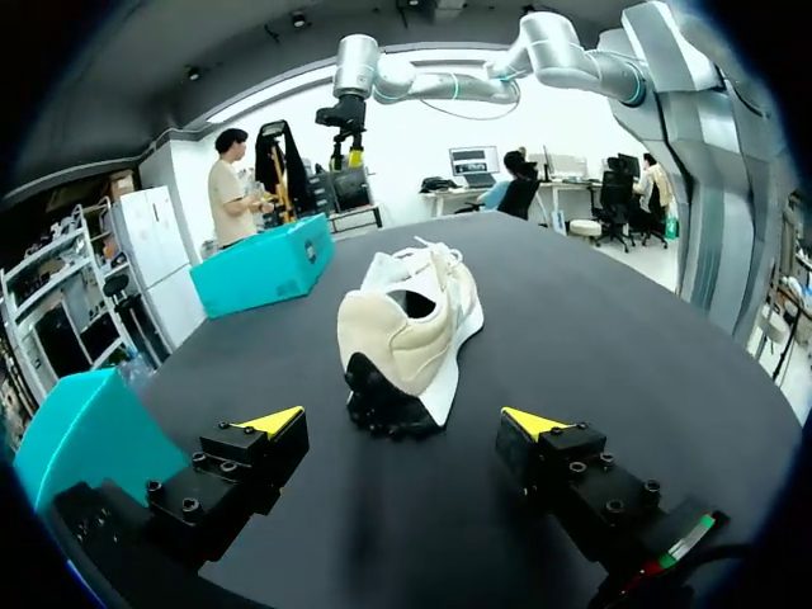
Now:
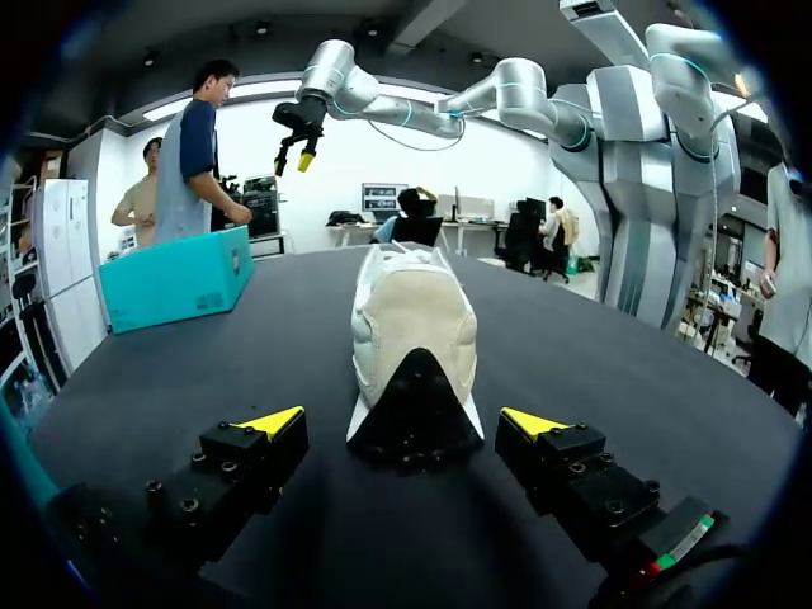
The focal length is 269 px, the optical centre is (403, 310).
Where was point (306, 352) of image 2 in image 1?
hidden
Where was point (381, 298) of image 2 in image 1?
[340, 315]
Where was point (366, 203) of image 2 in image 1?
[456, 168]
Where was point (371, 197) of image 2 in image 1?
[459, 161]
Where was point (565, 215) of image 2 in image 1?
[657, 172]
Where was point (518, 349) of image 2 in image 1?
[536, 339]
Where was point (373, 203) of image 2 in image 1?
[463, 167]
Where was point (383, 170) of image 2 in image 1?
[468, 134]
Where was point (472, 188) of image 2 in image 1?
[561, 145]
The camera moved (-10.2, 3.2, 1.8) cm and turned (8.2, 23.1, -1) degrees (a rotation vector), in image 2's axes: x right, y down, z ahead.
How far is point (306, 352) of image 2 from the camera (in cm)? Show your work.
In image 1: hidden, so can't triangulate
Estimated depth ≈ 28.6 cm
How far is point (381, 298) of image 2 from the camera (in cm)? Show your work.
In image 1: (340, 315)
Lens distortion: small
With the camera's turn undone = (340, 315) rotated by (-8.2, -23.1, 1) degrees = (203, 357)
Shift in x = 203 − 381 = -178 px
Pixels from centre = 203 − 403 = -200 px
Depth = (focal length × move right − pixels from centre × move ahead) / shift = (269 × (-10.2) − (-200) × 1.8) / (-178) = (-2743.8 − (-360)) / (-178) = -2383.8 / (-178) = 13.4 cm
